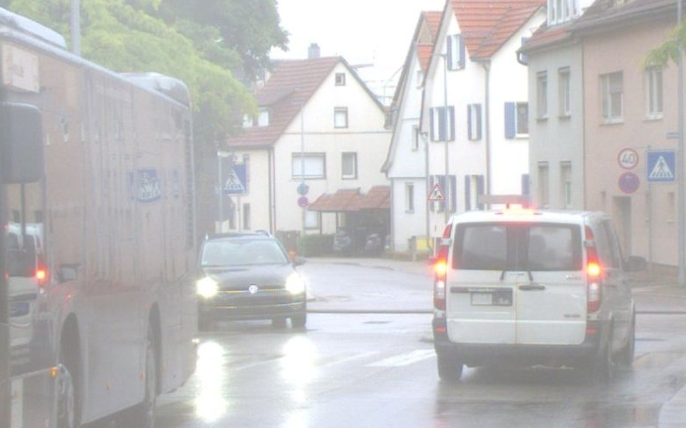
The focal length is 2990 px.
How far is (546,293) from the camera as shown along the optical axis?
31183 millimetres

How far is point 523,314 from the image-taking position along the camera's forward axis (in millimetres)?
31208

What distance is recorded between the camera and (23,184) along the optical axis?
17.4 metres

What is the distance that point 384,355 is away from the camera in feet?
122

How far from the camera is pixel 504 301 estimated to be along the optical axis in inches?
1228

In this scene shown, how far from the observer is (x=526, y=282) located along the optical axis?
31.2 metres

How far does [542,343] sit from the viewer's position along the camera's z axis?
31.2m
